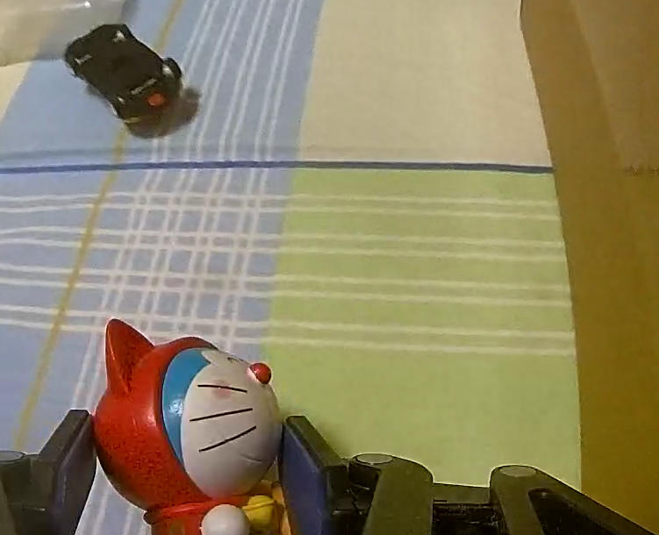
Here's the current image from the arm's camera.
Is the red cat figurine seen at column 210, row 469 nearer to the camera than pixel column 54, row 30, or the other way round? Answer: red cat figurine seen at column 210, row 469
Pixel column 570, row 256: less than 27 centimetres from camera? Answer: Yes
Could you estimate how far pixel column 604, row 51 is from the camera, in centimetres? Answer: 15.7
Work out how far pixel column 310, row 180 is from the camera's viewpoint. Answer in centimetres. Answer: 24.5
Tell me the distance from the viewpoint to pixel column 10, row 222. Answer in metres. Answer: 0.245
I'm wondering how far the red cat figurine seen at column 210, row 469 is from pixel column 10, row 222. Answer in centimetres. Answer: 17.6
